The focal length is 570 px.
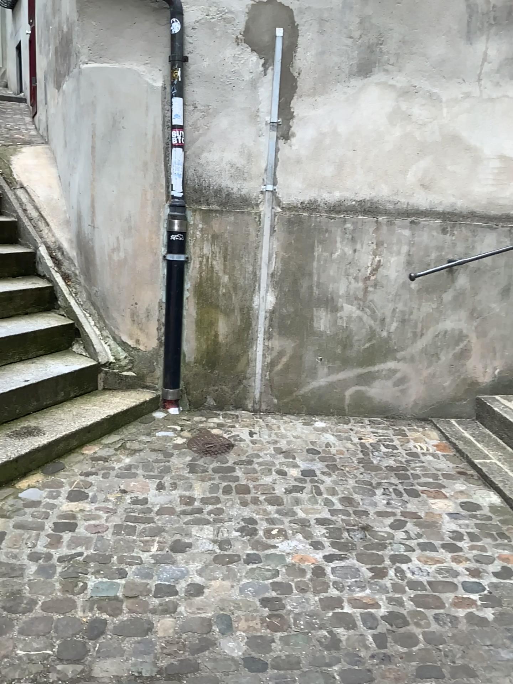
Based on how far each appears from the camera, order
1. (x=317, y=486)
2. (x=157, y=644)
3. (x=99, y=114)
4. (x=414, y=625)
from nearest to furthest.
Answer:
(x=157, y=644) < (x=414, y=625) < (x=317, y=486) < (x=99, y=114)

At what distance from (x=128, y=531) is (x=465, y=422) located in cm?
228

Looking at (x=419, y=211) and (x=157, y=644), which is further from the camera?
(x=419, y=211)

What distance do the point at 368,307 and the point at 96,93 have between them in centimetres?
212

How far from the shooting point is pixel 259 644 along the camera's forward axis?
1.91m

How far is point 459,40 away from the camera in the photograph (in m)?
3.44

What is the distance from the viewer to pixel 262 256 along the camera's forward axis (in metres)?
3.55

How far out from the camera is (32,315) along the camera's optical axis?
3.67 m

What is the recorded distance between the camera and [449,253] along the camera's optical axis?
3.61m

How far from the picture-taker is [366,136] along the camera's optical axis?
351 cm

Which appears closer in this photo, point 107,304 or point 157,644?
point 157,644

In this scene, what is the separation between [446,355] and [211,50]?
2.37 m

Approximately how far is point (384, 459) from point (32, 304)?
244cm

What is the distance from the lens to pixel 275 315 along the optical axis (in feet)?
11.8

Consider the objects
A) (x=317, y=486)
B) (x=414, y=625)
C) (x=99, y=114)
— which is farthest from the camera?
(x=99, y=114)

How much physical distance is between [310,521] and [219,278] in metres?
1.61

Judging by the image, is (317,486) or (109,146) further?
(109,146)

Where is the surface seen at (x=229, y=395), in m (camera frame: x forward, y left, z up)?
(3.66, 0.16, -0.39)

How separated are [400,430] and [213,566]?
1.73 m

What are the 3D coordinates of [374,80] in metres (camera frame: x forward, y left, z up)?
(3.45, -0.72, 1.54)

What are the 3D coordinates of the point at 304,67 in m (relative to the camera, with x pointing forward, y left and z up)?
(3.41, -0.29, 1.60)

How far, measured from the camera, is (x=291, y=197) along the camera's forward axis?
139 inches

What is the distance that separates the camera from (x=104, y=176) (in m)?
3.50
